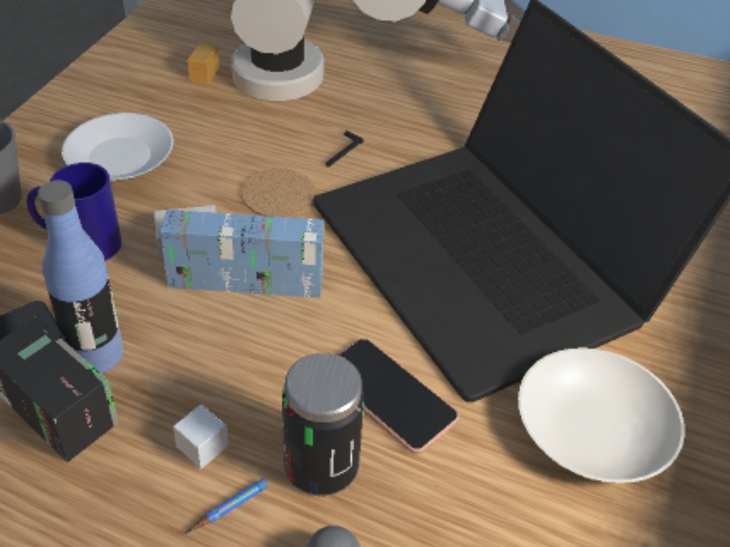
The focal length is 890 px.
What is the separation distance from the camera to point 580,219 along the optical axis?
1.073m

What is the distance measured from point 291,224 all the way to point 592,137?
1.200 feet

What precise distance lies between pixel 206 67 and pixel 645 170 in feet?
2.137

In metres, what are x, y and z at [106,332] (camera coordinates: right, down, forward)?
(-0.265, 0.061, 0.906)

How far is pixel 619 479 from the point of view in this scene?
0.858 m

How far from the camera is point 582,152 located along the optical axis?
3.481ft

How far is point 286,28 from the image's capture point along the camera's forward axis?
1.218 metres

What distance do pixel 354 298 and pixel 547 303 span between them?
21.8 centimetres

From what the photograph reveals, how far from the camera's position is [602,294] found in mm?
1040

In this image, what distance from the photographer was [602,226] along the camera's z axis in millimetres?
1047

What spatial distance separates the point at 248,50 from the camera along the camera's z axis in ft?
4.362

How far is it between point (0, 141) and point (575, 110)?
0.709 meters

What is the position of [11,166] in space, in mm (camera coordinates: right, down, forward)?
(-434, -131, 1066)

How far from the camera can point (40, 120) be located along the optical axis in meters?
1.243

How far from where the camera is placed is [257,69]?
129.5 cm

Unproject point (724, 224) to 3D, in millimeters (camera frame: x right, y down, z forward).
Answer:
(451, -62, 1152)
